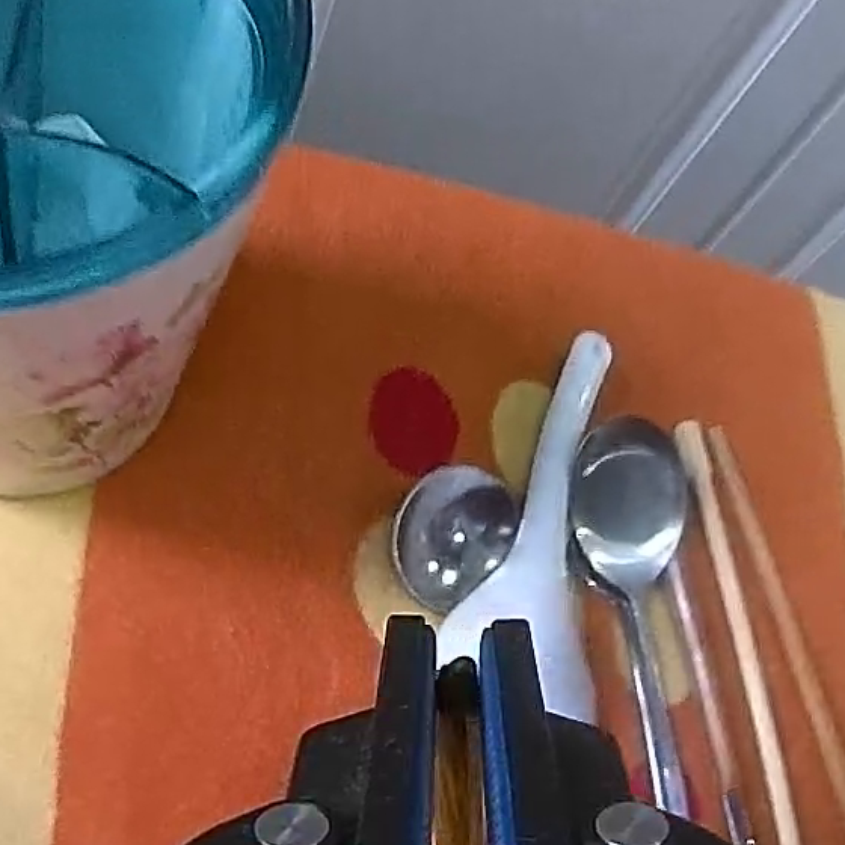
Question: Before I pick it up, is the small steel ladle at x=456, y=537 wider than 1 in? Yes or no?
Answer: Yes

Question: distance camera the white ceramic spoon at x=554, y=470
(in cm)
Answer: The white ceramic spoon at x=554, y=470 sits about 27.4 cm away.

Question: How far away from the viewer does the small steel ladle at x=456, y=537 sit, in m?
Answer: It's roughly 0.248 m from the lens.

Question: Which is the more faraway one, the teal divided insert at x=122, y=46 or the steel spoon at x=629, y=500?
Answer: I think the steel spoon.

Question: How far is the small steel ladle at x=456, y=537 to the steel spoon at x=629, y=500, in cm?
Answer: Close to 5.9 cm.

